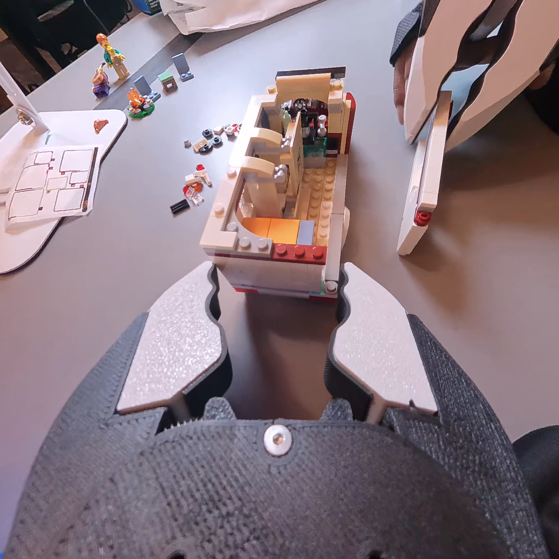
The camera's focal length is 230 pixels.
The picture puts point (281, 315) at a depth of 6.2 in.
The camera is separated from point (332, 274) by 5.4 in.
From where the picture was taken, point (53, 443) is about 2.1 in away.
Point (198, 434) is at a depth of 2.0 in.
